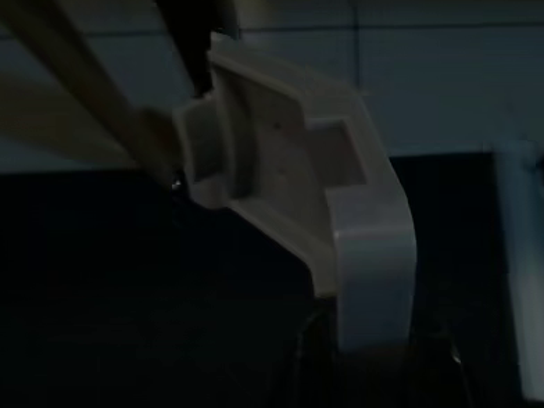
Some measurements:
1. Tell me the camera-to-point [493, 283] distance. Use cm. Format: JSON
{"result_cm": 67.8}
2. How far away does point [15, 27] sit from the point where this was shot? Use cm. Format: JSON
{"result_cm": 47.9}
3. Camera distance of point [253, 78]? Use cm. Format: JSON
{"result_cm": 12.3}
